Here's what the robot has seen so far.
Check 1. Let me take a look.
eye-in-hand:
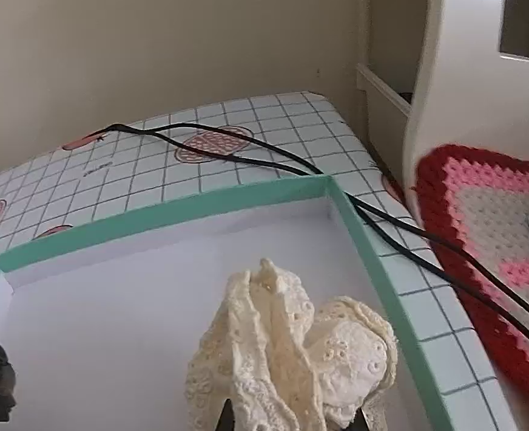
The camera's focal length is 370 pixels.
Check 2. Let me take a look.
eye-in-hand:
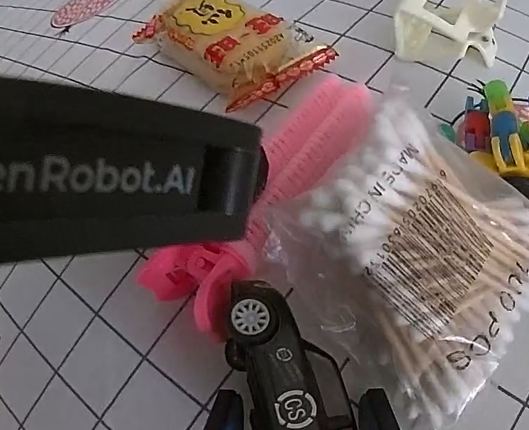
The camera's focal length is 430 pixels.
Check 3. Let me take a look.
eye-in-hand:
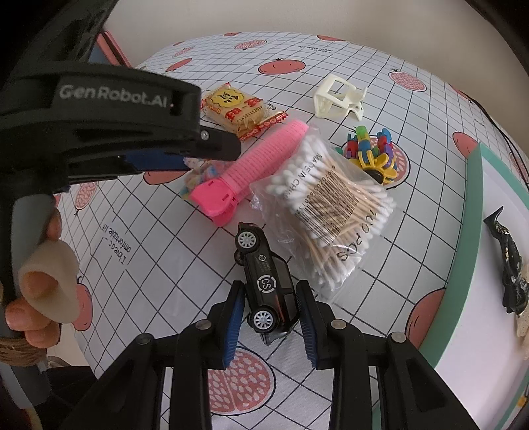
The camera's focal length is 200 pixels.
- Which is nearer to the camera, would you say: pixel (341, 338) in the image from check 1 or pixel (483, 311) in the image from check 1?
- pixel (341, 338) in the image from check 1
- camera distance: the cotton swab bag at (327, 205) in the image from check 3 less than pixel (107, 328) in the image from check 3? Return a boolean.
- true
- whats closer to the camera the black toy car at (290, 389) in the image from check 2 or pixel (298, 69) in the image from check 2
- the black toy car at (290, 389) in the image from check 2
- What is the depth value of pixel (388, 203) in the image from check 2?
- 9.8cm
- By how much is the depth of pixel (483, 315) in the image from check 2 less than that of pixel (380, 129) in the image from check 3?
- 6.2cm
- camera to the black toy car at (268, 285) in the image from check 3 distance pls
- 10.5cm
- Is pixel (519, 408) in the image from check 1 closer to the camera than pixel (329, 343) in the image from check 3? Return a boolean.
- false
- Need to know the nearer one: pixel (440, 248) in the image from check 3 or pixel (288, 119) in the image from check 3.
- pixel (440, 248) in the image from check 3
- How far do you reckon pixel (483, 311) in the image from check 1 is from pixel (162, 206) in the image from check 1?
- 19.0cm
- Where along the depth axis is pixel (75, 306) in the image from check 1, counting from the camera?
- 19.6cm
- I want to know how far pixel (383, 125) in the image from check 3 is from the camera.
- 16.4cm
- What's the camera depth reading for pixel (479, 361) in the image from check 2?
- 9.9cm
